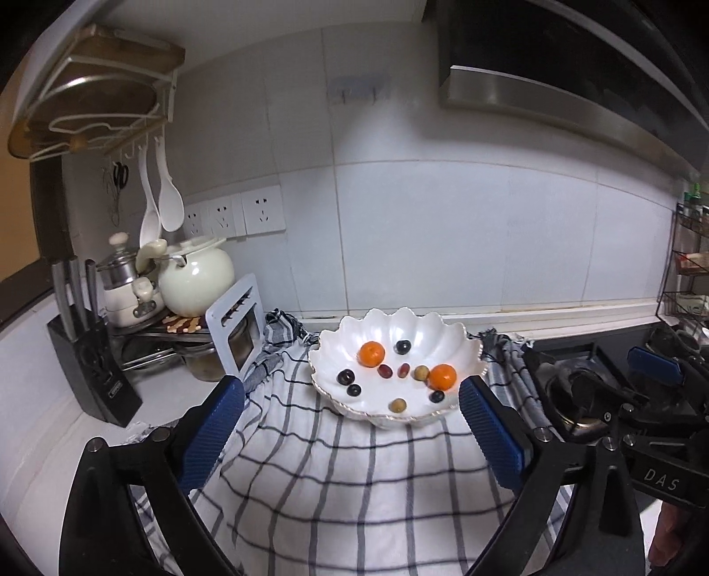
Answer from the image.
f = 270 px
range to the point at (320, 446) (cm) ... 33.6
point-to-point distance the point at (454, 171)–the point at (310, 135) (cm) ... 27.1
distance camera to the point at (310, 135) (cm) ... 42.7
